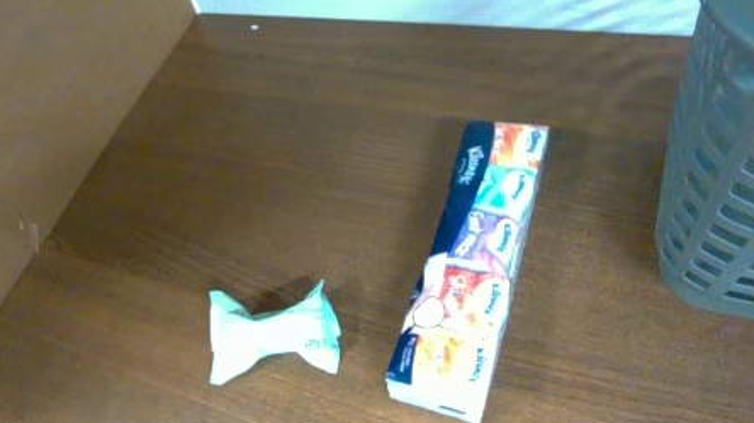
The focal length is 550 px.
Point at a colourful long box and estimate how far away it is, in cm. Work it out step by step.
Pixel: (438, 376)
Edge pixels: (431, 255), (515, 277)
Span in pixels = √((515 − 431)² + (277 − 255)²) = 87 px
Physical span ≈ 6.7 cm
Depth = focal length × physical span ÷ span in pixels = 550 × 6.7 ÷ 87 = 42.4 cm
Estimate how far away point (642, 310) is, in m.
0.444
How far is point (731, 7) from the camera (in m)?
0.228
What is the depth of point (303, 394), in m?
0.483
